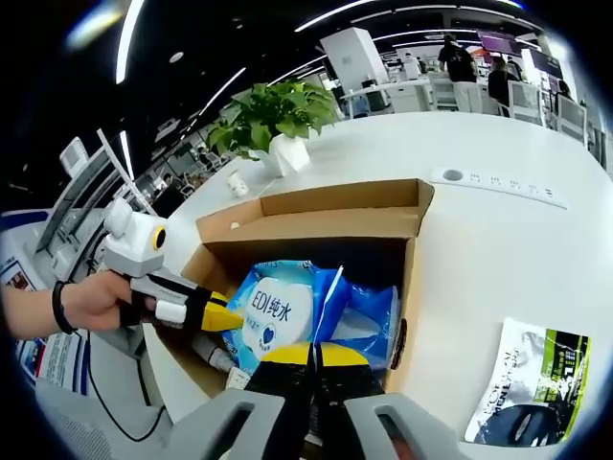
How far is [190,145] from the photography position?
14.984 ft

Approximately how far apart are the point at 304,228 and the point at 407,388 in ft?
0.636

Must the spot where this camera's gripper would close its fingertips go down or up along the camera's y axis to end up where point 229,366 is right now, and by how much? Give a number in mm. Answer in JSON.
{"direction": "down", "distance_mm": 81}

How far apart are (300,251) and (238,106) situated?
16.39 inches

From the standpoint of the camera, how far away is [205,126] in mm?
4542

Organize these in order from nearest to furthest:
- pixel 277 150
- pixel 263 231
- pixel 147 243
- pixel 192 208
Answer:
pixel 147 243 < pixel 263 231 < pixel 277 150 < pixel 192 208

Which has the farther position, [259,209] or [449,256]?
[259,209]

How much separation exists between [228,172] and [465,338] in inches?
52.34

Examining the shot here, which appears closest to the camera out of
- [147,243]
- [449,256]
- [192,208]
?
[147,243]

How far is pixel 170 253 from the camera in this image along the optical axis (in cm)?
61.0

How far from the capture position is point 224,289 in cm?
31.0

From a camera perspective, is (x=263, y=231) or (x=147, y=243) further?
(x=263, y=231)

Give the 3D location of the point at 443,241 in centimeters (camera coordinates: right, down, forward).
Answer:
(16.2, -0.8, 21.8)

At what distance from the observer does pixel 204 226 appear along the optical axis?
11.40 inches

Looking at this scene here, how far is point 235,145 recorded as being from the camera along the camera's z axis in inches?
19.17

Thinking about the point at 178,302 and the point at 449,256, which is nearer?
the point at 178,302

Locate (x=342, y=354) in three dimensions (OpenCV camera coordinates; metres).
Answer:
(0.014, 0.054, 0.092)

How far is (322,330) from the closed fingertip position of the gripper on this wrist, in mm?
16

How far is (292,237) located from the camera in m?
0.196

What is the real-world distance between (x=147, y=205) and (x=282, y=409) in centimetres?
218.6

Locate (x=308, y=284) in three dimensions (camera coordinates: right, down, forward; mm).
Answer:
(-4, 27, 146)

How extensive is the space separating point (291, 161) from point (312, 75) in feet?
19.232

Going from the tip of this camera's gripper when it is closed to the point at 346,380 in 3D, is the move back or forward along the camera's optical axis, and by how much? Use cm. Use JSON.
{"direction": "back", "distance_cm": 5.8}

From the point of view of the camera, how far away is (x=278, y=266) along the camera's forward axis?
0.171 m

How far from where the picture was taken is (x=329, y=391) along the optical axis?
0.062m

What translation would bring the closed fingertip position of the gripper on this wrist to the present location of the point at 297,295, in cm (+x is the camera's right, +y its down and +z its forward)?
(-2.3, -2.1, 1.4)

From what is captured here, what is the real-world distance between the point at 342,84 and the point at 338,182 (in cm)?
533.4
